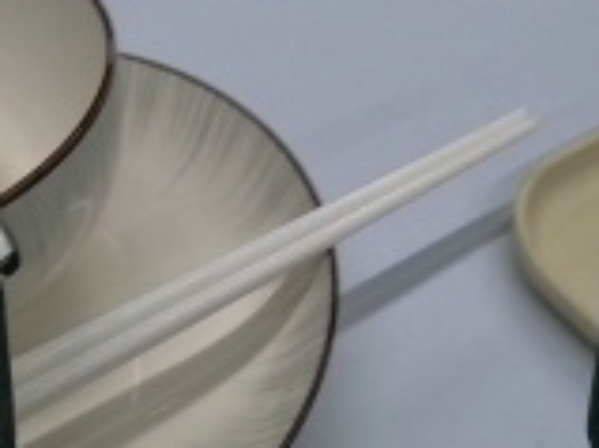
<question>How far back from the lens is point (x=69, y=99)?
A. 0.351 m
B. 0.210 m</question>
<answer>B.</answer>
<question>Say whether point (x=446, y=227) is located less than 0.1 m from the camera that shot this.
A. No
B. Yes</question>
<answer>A.</answer>
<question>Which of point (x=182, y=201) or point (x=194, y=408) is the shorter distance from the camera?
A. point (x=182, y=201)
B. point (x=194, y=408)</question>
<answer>B.</answer>
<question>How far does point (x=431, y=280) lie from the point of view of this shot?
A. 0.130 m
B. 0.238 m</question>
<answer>B.</answer>
